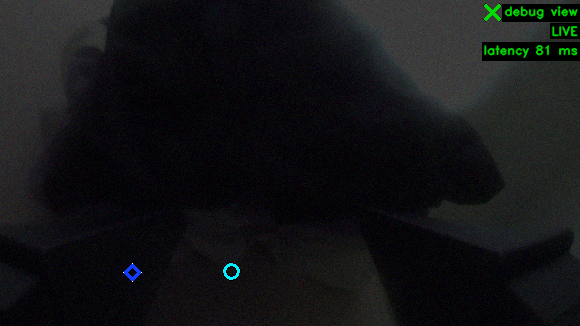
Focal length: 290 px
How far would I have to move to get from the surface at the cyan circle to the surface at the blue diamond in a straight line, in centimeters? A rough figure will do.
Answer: 13 cm
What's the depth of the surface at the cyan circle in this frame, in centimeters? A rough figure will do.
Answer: 19 cm
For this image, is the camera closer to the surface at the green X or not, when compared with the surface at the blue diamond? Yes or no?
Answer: no
